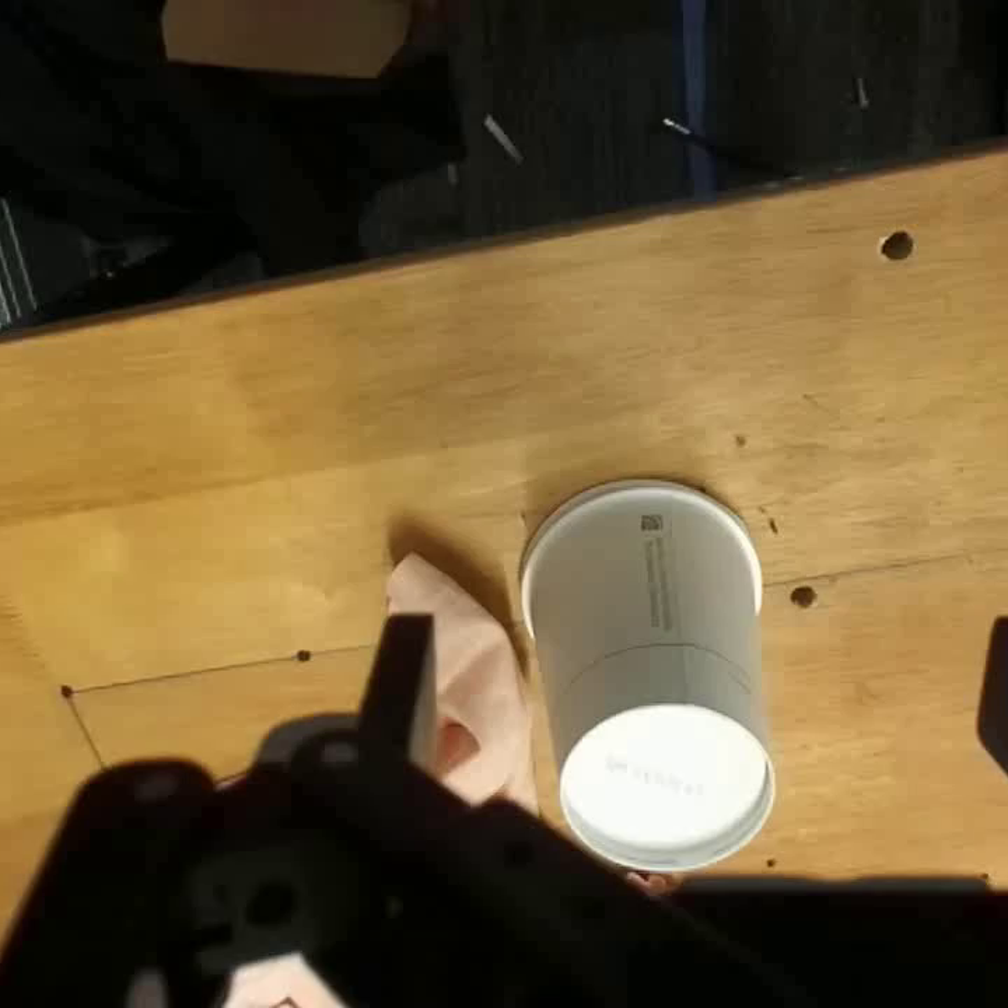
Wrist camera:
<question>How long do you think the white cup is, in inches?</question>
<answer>5.2 in</answer>
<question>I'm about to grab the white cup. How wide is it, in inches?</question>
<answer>2.6 in</answer>
